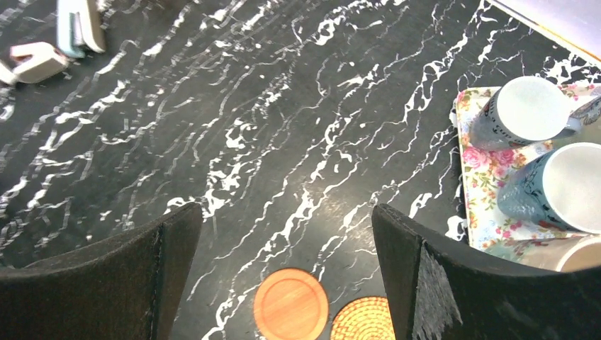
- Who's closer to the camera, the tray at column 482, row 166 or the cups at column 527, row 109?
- The nearer one is the cups.
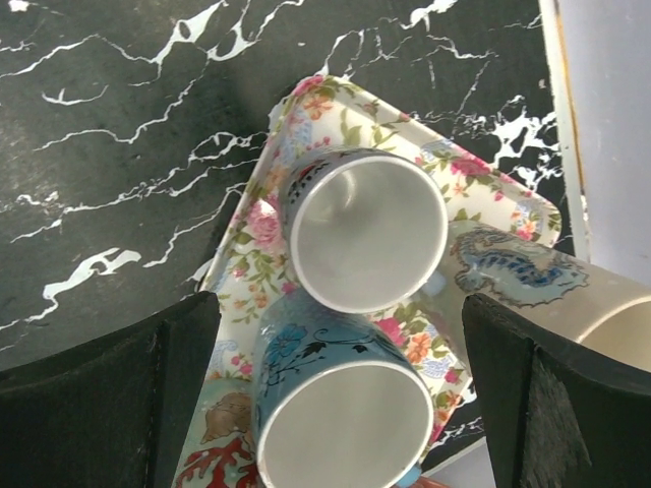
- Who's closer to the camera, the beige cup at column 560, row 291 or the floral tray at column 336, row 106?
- The nearer one is the beige cup.
